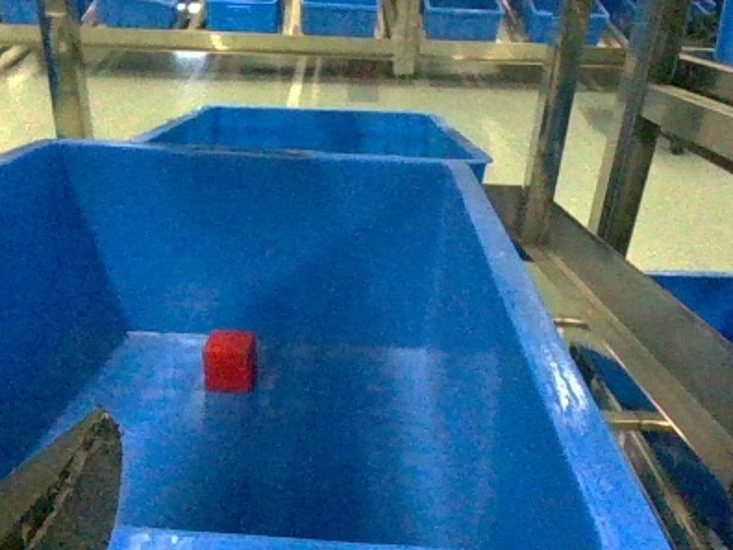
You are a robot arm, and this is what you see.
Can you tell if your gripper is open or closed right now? I can't tell, because only one dark finger-like tip is visible at the lower left edge.
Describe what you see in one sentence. A small red cube sits inside a large blue bin, with metal framing and more blue bins around it and a pale floor beyond.
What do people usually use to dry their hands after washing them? A towel
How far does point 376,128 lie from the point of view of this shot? 102.3 cm
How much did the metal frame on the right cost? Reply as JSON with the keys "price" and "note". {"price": null, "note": "I can't tell the price from the picture."}
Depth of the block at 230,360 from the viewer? 55.5 cm
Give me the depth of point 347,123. 102.3 cm
